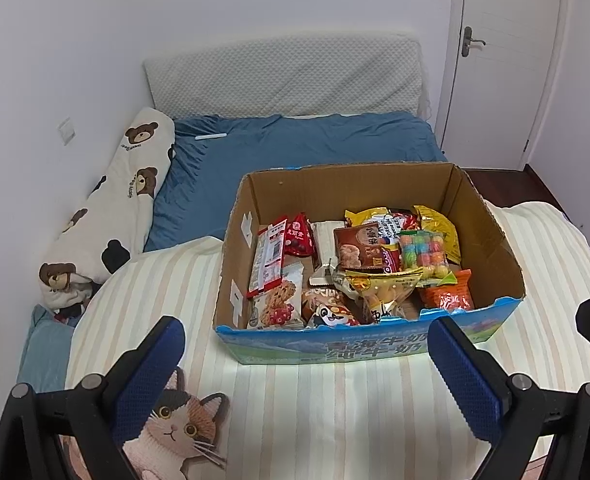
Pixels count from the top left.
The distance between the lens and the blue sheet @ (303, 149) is 49.6 inches.
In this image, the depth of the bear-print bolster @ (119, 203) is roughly 39.3 inches.
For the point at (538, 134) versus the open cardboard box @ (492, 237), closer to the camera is the open cardboard box @ (492, 237).
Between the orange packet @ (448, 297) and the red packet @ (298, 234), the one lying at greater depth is the red packet.
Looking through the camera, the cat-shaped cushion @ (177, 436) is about 10.7 inches away.
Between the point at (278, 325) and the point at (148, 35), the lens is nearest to the point at (278, 325).
